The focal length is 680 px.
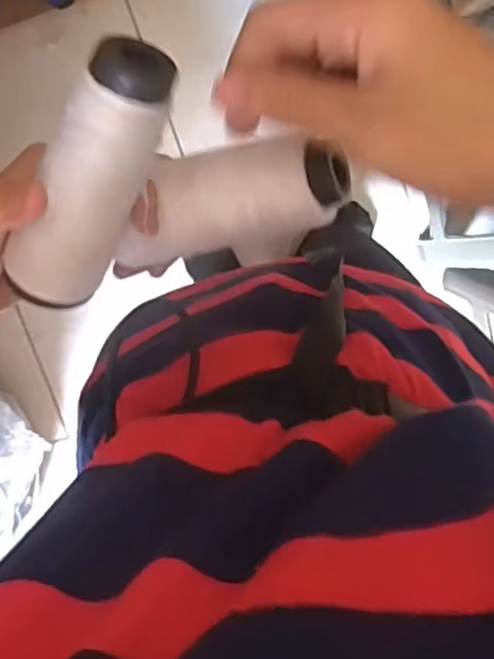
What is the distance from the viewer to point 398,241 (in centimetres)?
133.3

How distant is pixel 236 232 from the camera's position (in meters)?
0.28

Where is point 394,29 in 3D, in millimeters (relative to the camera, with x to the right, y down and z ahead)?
(44, -91, 190)

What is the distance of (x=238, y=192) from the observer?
0.910 ft

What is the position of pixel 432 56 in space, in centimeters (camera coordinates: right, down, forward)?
(5.6, -8.2, 19.0)

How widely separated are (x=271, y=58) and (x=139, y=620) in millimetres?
195

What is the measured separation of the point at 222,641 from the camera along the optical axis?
0.24m

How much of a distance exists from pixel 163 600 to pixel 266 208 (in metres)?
0.15

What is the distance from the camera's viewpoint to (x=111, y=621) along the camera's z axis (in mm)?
254

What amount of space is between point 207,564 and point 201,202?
14.0 centimetres

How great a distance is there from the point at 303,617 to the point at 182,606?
0.04 m

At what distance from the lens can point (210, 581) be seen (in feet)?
0.86

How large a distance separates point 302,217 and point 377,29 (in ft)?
0.31

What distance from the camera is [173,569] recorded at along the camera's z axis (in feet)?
0.88

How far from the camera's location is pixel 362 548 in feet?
0.87

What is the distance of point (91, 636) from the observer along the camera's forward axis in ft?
0.82

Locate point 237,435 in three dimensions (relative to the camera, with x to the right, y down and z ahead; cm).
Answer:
(-0.4, 5.0, 35.0)

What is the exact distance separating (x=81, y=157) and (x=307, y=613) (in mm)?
175
